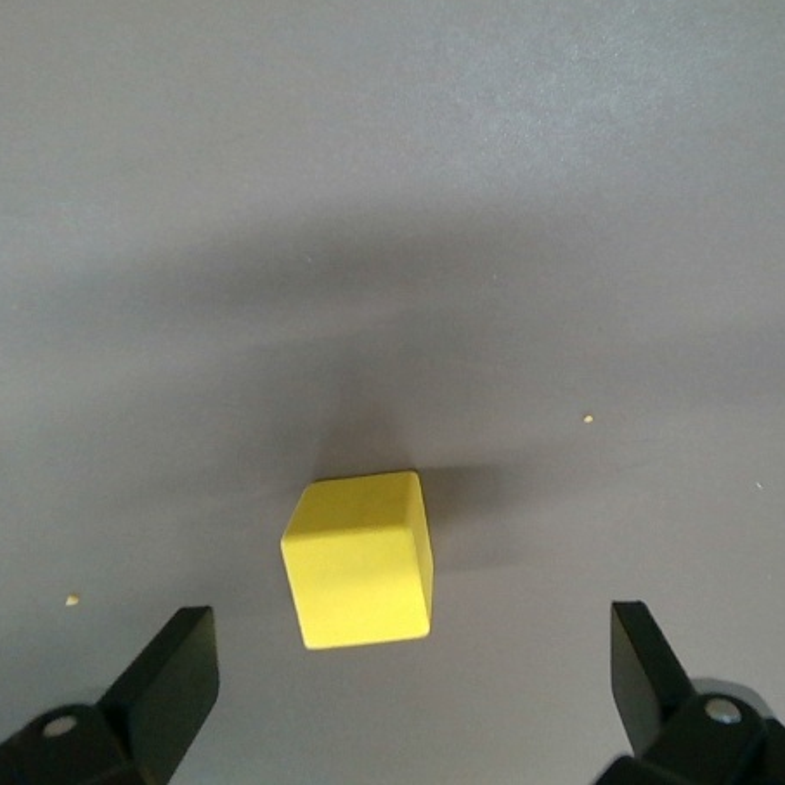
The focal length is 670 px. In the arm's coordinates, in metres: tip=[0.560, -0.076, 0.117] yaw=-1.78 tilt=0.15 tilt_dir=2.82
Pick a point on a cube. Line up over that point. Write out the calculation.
Cube: pixel (359, 560)
Going straight down, the gripper lands at: (434, 435)
Offset right in the image ≈ -0.026 m
Offset up in the image ≈ -0.031 m
Image right, in the arm's axes = (cos(yaw), sin(yaw)) = (cos(-1.78), sin(-1.78)) = (-0.208, -0.978)
Image up, in the arm's axes = (-sin(yaw), cos(yaw)) = (0.978, -0.208)
Move = offset right * image right + offset up * image up = -0.026 * (-0.208, -0.978) + (-0.031) * (0.978, -0.208) = (-0.025, 0.032) m
New position = tip + move = (0.560, -0.076) + (-0.025, 0.032) = (0.535, -0.044) m
Distance to move = sqrt((-0.025)^2 + 0.032^2) = 0.041 m
Already lined up (within 0.02 m)? 0.041 >= 0.02, so no
